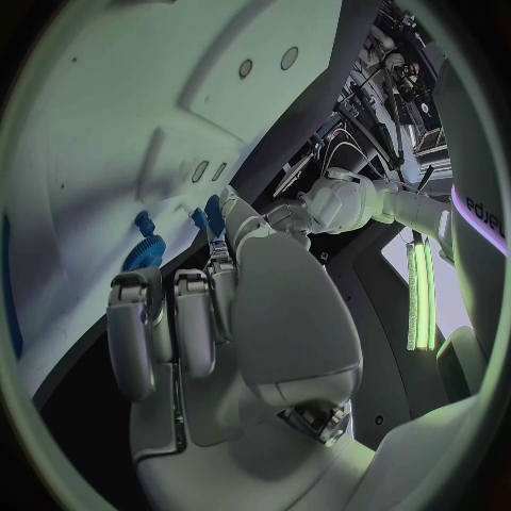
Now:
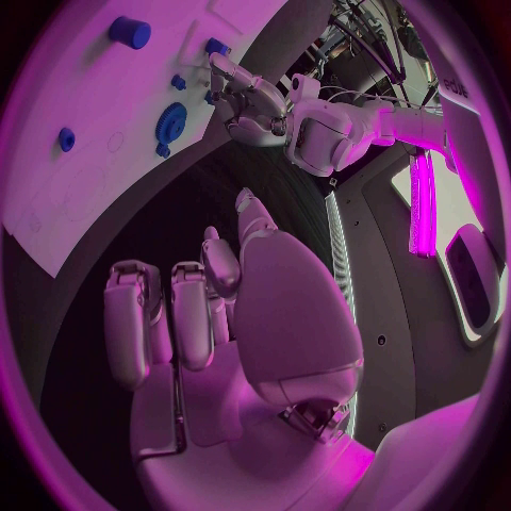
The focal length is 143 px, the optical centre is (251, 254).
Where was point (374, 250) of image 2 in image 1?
[367, 325]
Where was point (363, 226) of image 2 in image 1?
[355, 301]
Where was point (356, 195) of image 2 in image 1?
[347, 269]
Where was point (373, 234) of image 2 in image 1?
[365, 309]
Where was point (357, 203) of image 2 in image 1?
[348, 278]
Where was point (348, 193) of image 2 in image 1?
[339, 267]
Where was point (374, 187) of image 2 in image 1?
[364, 260]
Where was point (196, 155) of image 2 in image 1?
[184, 256]
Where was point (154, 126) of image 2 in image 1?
[121, 267]
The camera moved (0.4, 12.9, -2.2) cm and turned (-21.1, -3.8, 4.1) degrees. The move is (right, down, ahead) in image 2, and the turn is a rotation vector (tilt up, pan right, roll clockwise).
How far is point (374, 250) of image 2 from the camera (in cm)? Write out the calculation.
Same point in image 1: (367, 325)
Lens distortion: too large to triangulate
Depth ≈ 144.2 cm
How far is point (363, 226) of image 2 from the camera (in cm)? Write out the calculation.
Same point in image 1: (355, 301)
Lens distortion: too large to triangulate
Depth ≈ 172.0 cm
